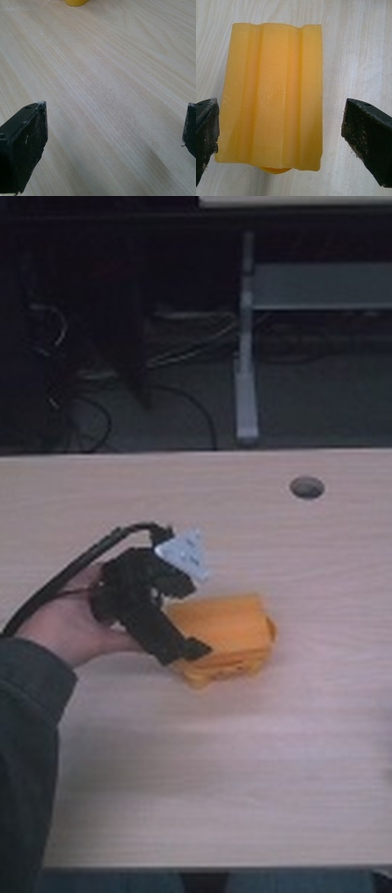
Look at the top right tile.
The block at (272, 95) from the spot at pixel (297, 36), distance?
0.052 m

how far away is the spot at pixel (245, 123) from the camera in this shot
0.117 m

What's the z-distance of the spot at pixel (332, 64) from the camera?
0.228 m

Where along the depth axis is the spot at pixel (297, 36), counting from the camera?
0.139 m

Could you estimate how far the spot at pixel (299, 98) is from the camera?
0.125 m

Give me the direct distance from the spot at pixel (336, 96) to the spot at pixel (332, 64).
0.042 m

